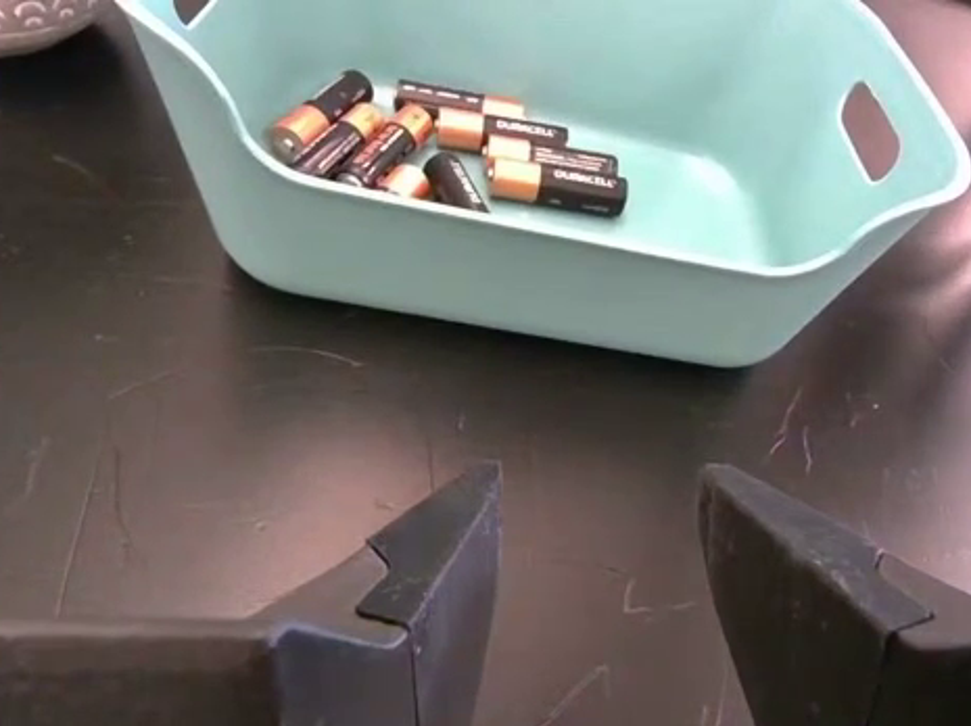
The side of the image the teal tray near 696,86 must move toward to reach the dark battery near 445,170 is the left.
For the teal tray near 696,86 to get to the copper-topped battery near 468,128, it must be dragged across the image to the left.
